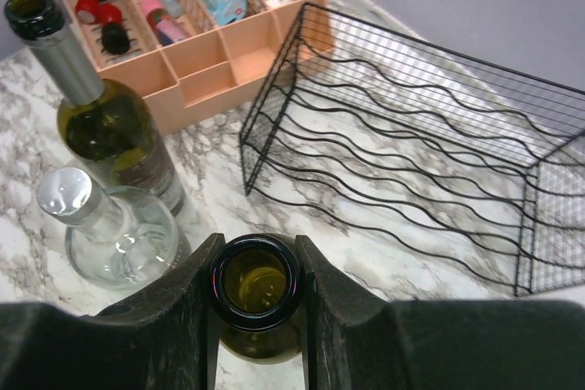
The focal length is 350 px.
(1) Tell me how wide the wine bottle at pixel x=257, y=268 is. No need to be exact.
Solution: Approximately 27 mm.
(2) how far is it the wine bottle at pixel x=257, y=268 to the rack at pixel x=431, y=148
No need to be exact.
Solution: roughly 463 mm
